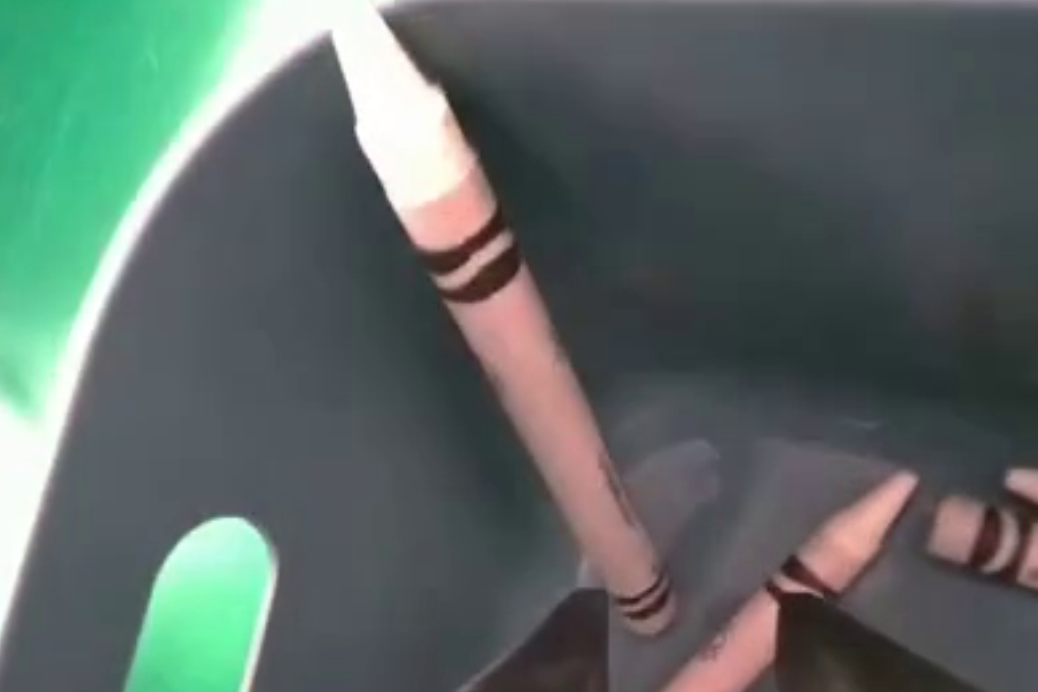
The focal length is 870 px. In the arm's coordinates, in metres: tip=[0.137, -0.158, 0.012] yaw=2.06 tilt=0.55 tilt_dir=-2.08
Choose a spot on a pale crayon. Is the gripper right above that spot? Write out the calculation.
Pale crayon: at (696, 690)
Where the gripper would land: (724, 621)
Offset right in the picture: about -0.004 m
Offset up in the picture: about -0.009 m
Picture right, in the arm's axes = (cos(yaw), sin(yaw)) = (cos(2.06), sin(2.06)) = (-0.470, 0.883)
Picture up, in the arm's axes = (-sin(yaw), cos(yaw)) = (-0.883, -0.470)
Move = offset right * picture right + offset up * picture up = -0.004 * (-0.470, 0.883) + (-0.009) * (-0.883, -0.470) = (0.010, 0.001) m
Goal = tip + move = (0.137, -0.158) + (0.010, 0.001) = (0.147, -0.157) m
Distance to move = sqrt(0.010^2 + 0.001^2) = 0.010 m
Lined up (within 0.02 m)? 0.010 < 0.02, so yes
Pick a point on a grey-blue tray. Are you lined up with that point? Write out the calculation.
Grey-blue tray: at (368, 470)
Where the gripper would land: (724, 621)
Offset right in the picture: about -0.038 m
Offset up in the picture: about 0.020 m
Picture right, in the arm's axes = (cos(yaw), sin(yaw)) = (cos(2.06), sin(2.06)) = (-0.470, 0.883)
Picture up, in the arm's axes = (-sin(yaw), cos(yaw)) = (-0.883, -0.470)
Move = offset right * picture right + offset up * picture up = -0.038 * (-0.470, 0.883) + 0.020 * (-0.883, -0.470) = (0.000, -0.043) m
Goal = tip + move = (0.137, -0.158) + (0.000, -0.043) = (0.137, -0.201) m
Distance to move = sqrt(0.000^2 + (-0.043)^2) = 0.043 m
Lined up (within 0.02 m)? 0.043 >= 0.02, so no
